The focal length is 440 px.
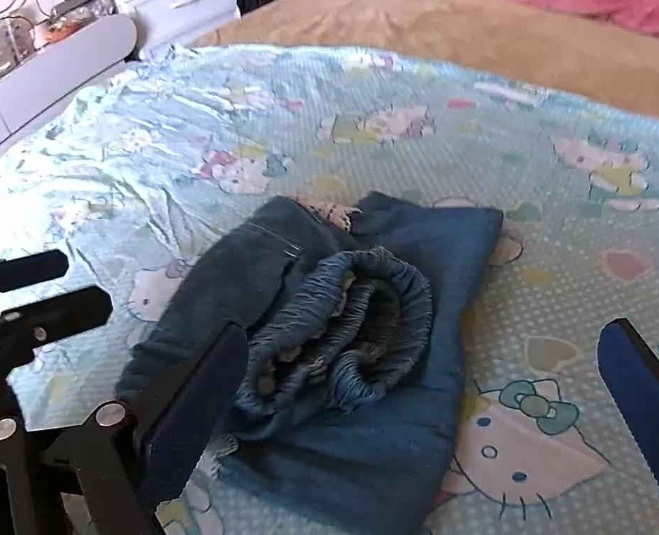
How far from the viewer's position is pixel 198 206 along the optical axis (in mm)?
416

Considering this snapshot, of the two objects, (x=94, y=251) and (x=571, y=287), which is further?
(x=94, y=251)

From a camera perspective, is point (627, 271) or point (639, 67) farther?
point (639, 67)

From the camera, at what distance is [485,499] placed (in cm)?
17.7

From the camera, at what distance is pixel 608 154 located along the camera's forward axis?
0.324 metres

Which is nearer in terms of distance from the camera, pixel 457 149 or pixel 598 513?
pixel 598 513

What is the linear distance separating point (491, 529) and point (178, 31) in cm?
183.0

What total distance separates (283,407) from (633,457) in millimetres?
177

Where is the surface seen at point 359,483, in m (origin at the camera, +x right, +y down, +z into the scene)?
(0.009, 0.102, 0.186)

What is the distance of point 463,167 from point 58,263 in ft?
1.081

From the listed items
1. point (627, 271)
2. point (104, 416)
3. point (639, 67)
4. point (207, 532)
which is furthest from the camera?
point (639, 67)

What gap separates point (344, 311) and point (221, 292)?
87mm

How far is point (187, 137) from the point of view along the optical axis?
52.8 cm

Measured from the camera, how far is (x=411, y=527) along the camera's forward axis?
0.168 metres

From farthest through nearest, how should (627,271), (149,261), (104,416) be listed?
(149,261) → (627,271) → (104,416)

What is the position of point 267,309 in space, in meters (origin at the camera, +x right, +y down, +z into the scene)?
(-0.037, 0.025, 0.253)

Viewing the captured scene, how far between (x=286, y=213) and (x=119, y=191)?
28.9 centimetres

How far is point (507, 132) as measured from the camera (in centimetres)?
38.0

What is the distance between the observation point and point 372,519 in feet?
0.562

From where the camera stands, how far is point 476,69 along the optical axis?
498mm

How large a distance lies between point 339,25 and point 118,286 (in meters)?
0.649

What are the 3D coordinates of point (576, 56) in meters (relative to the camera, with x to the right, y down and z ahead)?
(0.337, -0.293, 0.481)

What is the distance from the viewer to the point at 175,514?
21.3 cm
